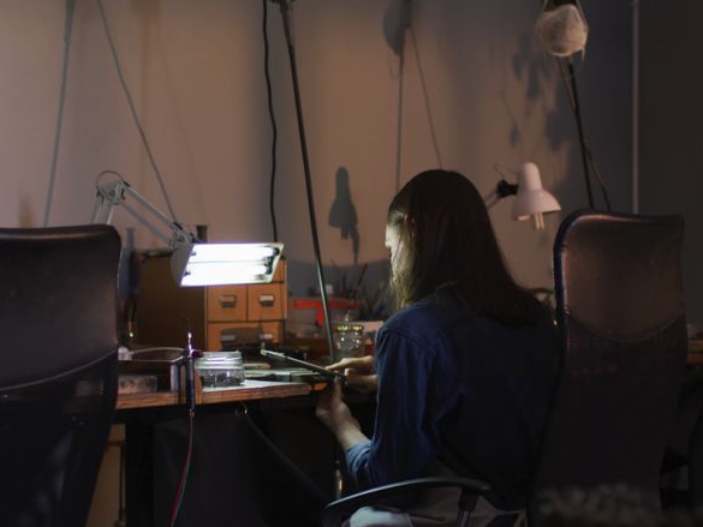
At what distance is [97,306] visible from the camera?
1.66 meters

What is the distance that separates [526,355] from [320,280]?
940mm

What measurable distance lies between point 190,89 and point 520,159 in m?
1.64

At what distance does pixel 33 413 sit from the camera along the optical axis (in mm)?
1606

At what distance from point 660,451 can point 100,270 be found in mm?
1121

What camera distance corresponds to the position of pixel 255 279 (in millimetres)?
2878

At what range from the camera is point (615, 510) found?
741 mm

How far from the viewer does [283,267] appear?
10.4 feet

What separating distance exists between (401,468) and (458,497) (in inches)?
4.8

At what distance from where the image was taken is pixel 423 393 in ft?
7.15

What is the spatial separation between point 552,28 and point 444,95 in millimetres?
532

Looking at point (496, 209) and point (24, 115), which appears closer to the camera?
point (24, 115)

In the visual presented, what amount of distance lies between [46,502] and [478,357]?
0.87 metres

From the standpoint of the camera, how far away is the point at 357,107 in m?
3.92

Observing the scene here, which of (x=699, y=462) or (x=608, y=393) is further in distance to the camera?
(x=699, y=462)

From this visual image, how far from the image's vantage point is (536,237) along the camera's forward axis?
15.3 ft

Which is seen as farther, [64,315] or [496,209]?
[496,209]

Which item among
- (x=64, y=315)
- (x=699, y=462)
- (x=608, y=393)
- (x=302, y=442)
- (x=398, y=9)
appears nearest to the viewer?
(x=64, y=315)

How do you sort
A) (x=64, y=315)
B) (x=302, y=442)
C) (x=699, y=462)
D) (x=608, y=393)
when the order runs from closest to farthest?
(x=64, y=315) → (x=608, y=393) → (x=699, y=462) → (x=302, y=442)

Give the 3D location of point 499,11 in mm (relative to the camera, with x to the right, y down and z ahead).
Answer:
(531, -906, 4521)

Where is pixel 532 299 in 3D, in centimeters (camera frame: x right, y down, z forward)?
(34, 7, 238)

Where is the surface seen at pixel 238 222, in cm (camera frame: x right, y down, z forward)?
(-31, -11, 349)

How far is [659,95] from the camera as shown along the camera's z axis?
197 inches
